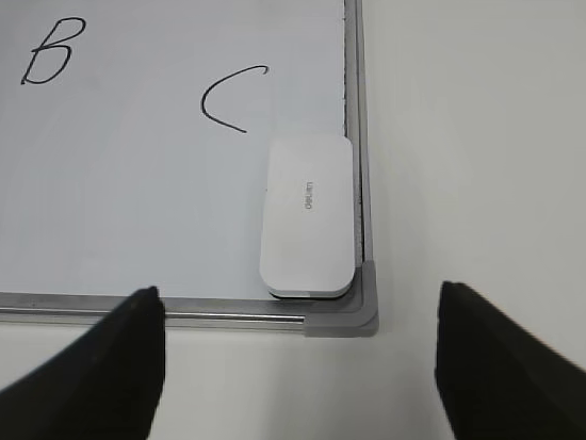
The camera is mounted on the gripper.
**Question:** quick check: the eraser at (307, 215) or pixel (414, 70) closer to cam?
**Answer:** The eraser at (307, 215)

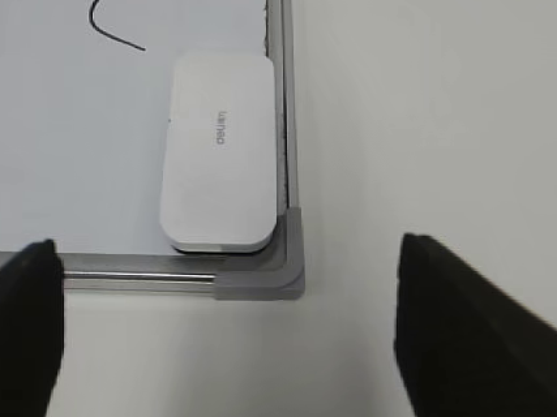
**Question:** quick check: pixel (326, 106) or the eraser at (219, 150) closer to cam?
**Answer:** The eraser at (219, 150)

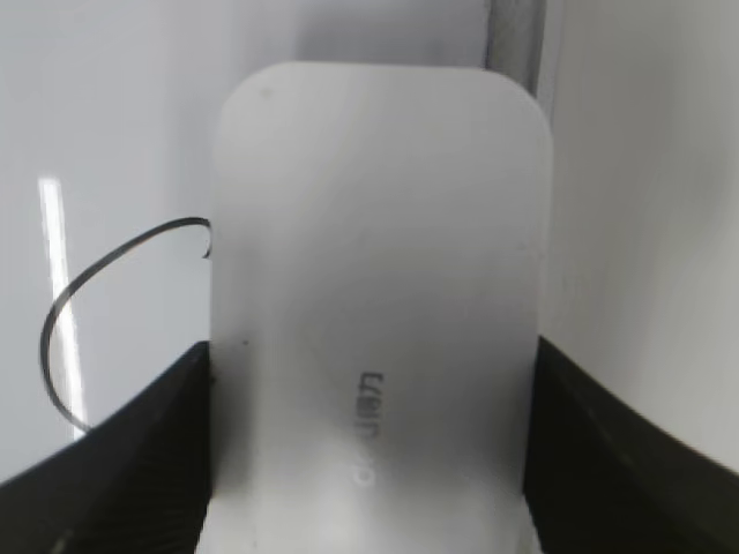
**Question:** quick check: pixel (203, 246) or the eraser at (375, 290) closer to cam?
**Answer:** The eraser at (375, 290)

